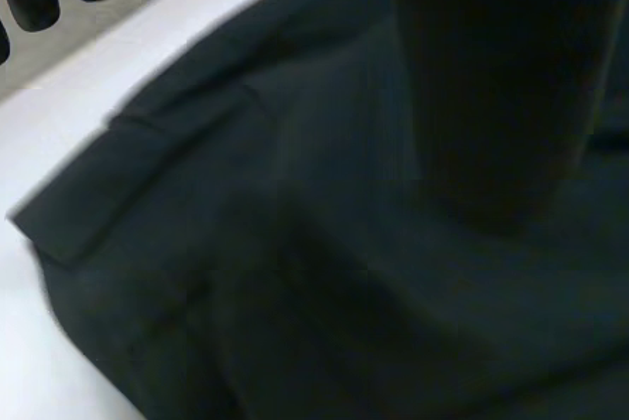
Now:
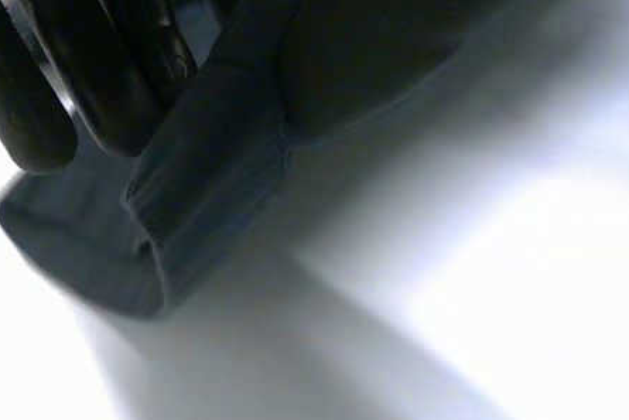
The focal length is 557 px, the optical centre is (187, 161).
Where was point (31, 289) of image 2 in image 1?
[68, 369]
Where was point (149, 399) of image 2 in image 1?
out of view
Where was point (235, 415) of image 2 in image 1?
out of view
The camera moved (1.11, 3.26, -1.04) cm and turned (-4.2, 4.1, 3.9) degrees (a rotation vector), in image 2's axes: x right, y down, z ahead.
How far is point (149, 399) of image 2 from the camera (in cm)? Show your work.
In image 1: out of view, so can't triangulate
Depth ~ 33.6 cm
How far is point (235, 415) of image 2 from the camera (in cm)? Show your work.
In image 1: out of view, so can't triangulate
Depth ~ 31.4 cm
